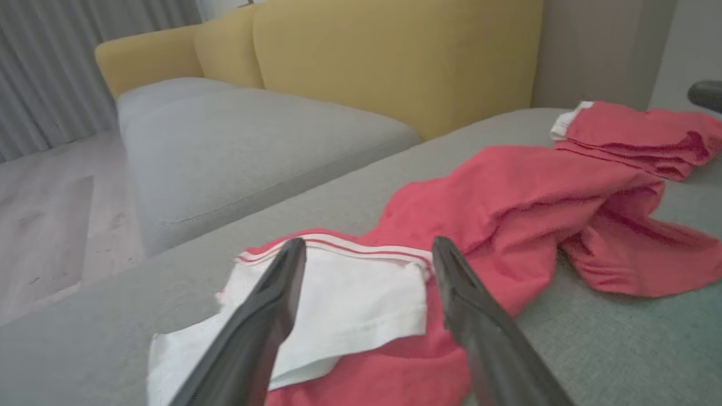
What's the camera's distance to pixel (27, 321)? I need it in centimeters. It's 26.2 cm away.
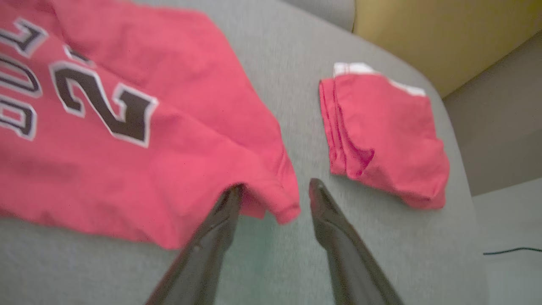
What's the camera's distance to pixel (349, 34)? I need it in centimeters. It's 36.2 cm away.
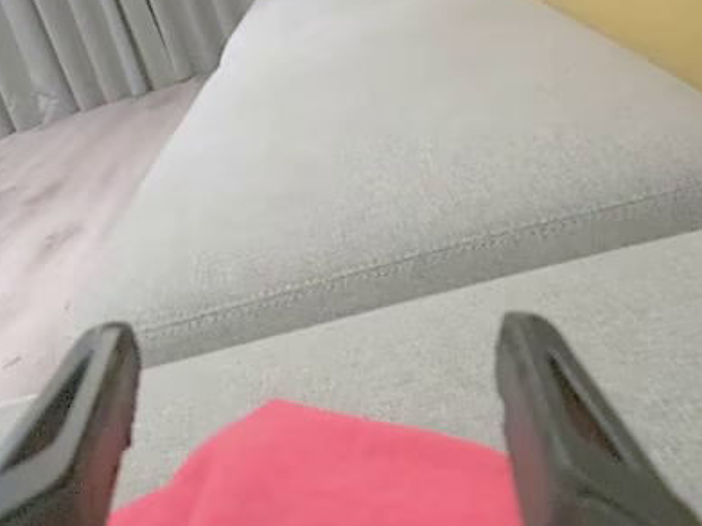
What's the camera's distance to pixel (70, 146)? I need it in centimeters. It's 309.1 cm away.
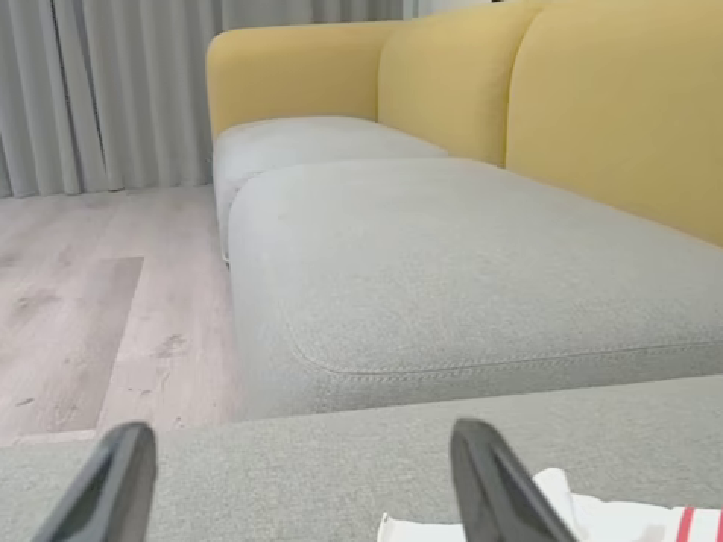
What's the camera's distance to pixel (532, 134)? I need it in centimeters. It's 157.5 cm away.
